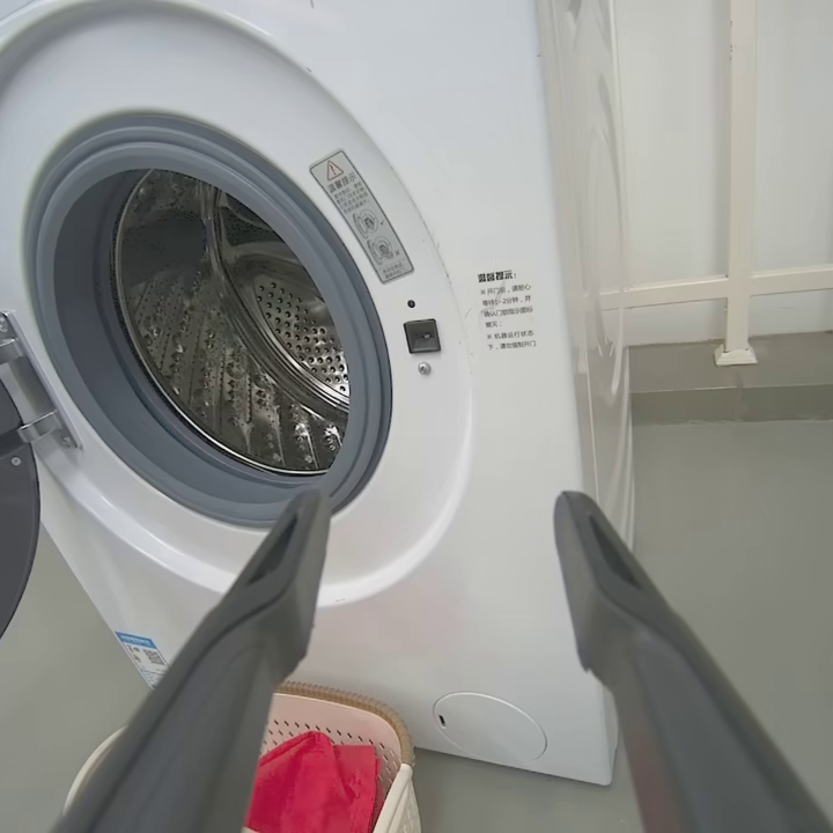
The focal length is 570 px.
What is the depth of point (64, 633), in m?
0.889
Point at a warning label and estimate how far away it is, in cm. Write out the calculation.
Location: (334, 171)
Endpoints: (326, 159), (402, 275)
Size in the image = √((402 − 326)² + (275 − 159)²) = 139 px
Real size ≈ 8.3 cm
Depth = focal length × real size ÷ size in the image = 570 × 8.3 ÷ 139 = 34.0 cm
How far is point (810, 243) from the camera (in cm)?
97.3
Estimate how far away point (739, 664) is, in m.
0.622
